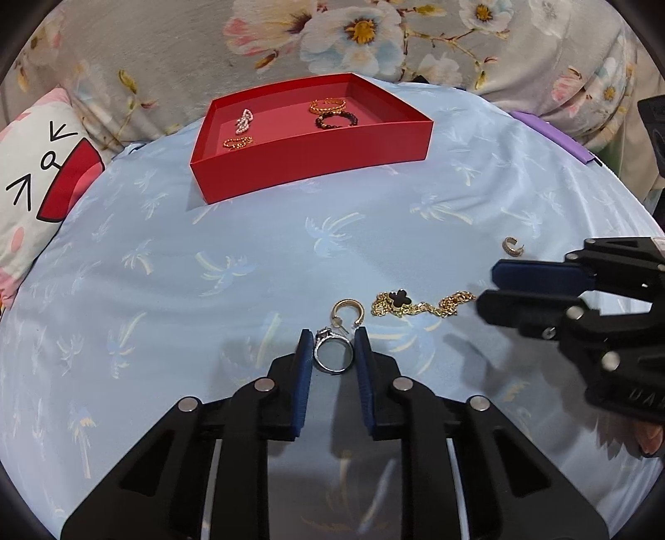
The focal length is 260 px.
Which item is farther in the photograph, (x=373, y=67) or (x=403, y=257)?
(x=373, y=67)

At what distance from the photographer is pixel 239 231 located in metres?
0.190

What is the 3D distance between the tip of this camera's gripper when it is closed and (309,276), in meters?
0.043

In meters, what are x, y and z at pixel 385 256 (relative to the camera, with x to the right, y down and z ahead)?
(0.035, -0.008, 0.164)

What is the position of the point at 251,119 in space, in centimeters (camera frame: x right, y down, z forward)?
(-12.8, -23.6, 33.7)

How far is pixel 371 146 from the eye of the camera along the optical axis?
0.226 metres

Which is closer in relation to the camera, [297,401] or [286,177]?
[297,401]

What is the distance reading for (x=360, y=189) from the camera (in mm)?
218

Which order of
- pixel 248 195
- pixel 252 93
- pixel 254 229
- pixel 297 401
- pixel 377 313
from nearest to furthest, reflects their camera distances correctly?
pixel 297 401 < pixel 377 313 < pixel 254 229 < pixel 248 195 < pixel 252 93

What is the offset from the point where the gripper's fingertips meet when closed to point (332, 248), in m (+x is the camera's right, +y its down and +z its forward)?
(0.000, -0.049, 0.042)

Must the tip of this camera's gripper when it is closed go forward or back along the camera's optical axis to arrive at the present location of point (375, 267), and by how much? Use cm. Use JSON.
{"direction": "forward", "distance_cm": 2.8}

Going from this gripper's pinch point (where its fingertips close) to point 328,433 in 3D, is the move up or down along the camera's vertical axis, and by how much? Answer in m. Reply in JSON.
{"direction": "down", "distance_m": 0.039}

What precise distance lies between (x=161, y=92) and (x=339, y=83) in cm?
35.7

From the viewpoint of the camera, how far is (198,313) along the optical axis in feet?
0.465

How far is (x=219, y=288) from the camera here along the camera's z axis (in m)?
0.154

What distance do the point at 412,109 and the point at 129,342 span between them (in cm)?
34.3

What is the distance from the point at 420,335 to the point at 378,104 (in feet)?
1.073

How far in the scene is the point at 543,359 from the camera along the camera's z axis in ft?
0.346

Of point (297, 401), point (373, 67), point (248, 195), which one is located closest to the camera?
point (297, 401)

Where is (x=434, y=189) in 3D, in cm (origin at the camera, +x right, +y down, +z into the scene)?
(9.4, -7.4, 21.6)

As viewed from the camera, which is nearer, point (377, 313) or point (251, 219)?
point (377, 313)

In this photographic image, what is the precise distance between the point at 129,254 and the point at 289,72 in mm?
454

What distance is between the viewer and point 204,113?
41.5 cm

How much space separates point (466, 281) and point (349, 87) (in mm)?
396

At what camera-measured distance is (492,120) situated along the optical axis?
37.5cm

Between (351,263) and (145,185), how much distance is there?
12.21 inches

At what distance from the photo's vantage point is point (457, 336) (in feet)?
0.406
